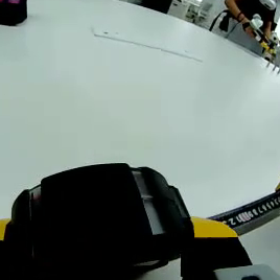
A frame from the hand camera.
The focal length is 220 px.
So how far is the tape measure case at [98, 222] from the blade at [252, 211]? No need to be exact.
202 millimetres.
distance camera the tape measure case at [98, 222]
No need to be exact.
71 millimetres.
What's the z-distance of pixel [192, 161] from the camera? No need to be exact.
249 millimetres.
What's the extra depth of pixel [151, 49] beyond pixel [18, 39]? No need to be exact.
168 millimetres.
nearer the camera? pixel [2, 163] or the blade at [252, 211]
Pixel [2, 163].
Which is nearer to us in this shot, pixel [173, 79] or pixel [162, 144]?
Pixel [162, 144].
